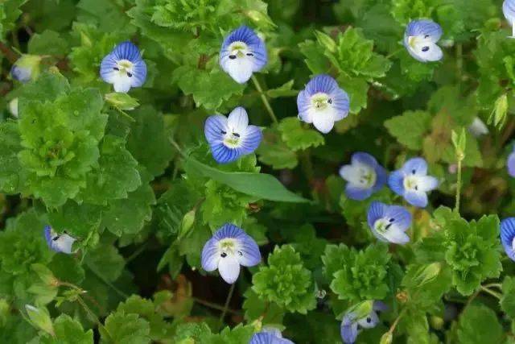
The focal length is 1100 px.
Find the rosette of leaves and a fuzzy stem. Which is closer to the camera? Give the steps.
Rosette of leaves: at (464, 248), depth: about 18.9 cm
Fuzzy stem: at (264, 99), depth: about 21.7 cm
Compare the depths: 18.9 < 21.7
Answer: rosette of leaves
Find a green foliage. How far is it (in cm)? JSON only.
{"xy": [286, 281], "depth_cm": 20.0}
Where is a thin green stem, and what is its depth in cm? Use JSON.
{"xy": [458, 187], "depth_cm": 19.3}
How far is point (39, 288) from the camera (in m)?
0.20
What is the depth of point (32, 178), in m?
0.18
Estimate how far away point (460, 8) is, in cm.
21.9
